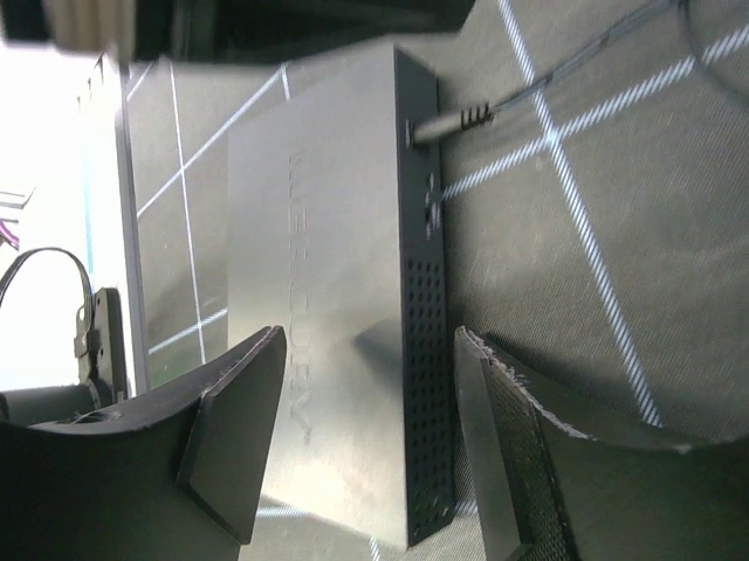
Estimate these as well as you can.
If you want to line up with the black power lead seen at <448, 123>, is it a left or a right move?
right
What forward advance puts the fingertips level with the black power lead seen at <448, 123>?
1.9 inches
